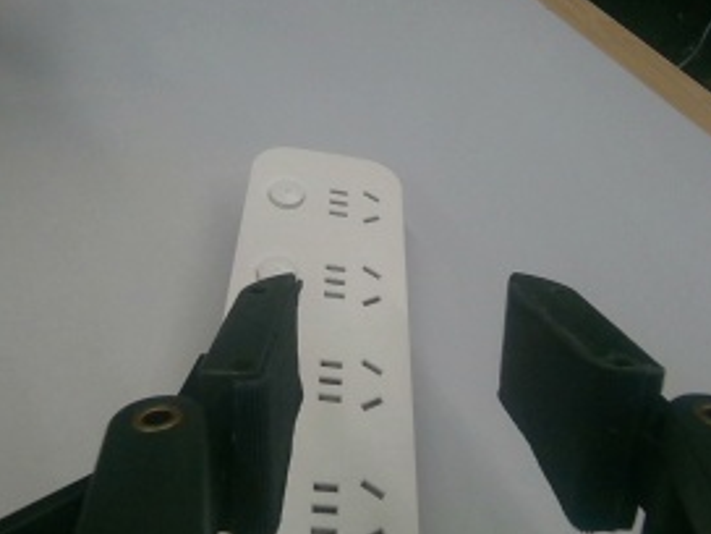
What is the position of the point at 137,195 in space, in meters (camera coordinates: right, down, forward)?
(-0.102, -0.034, 0.264)

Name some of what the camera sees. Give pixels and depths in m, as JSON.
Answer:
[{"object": "white power strip", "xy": [348, 362], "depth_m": 0.195}]

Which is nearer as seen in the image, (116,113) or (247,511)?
(247,511)

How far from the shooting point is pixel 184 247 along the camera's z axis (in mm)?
252

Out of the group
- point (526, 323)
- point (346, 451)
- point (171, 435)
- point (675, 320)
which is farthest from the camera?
point (675, 320)

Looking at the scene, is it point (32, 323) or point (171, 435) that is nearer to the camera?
point (171, 435)

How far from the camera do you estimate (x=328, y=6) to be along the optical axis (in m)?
0.413

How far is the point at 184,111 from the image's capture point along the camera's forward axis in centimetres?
30.9

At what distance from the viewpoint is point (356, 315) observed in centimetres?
20.9

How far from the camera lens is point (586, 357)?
76 millimetres

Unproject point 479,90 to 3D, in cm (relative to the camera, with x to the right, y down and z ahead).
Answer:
(8.3, -11.8, 38.7)

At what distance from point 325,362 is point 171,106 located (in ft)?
0.619

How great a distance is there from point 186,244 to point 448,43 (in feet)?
0.874

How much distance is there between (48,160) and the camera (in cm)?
26.5

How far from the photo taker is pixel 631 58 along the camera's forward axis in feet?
1.524

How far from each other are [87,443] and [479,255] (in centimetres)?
19.5

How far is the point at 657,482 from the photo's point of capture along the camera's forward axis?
0.232 feet

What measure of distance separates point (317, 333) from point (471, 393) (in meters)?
0.078
